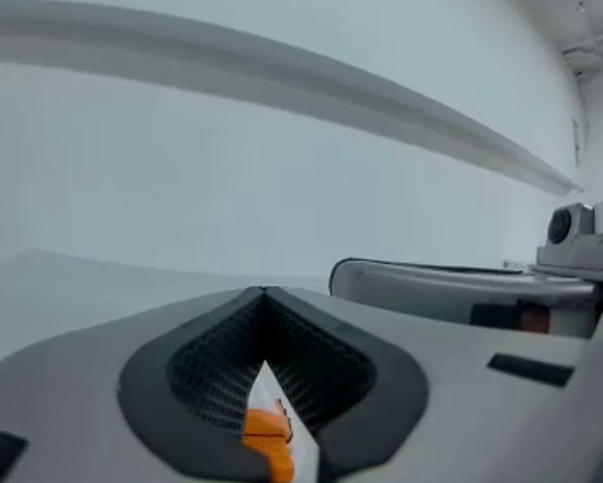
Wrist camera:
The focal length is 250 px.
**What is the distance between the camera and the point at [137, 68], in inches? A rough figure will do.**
~21 in

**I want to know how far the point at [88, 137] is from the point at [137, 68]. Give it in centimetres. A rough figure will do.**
~26 cm

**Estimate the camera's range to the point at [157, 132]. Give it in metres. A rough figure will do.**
~0.62 m

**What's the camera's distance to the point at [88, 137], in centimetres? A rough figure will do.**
~53 cm

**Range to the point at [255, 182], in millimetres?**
~788 mm

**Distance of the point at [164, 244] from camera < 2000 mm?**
Yes

